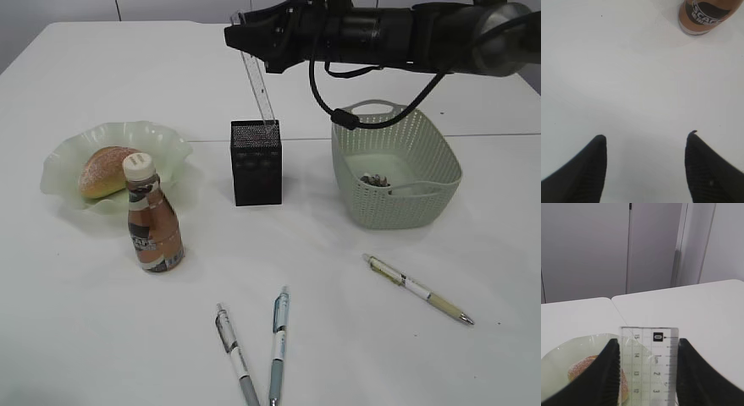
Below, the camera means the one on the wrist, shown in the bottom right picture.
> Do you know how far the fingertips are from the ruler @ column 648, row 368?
1.4cm.
